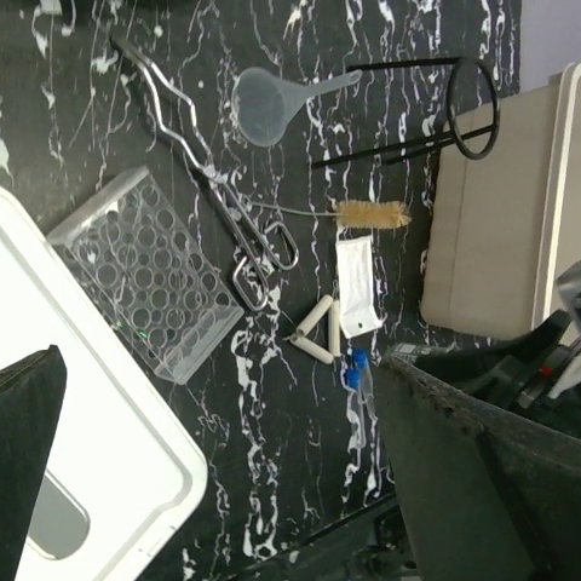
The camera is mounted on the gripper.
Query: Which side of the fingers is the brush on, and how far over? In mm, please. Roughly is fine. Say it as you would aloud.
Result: one hundred thirty-one millimetres right
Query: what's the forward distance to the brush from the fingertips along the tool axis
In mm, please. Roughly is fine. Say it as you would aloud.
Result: two hundred ninety-five millimetres
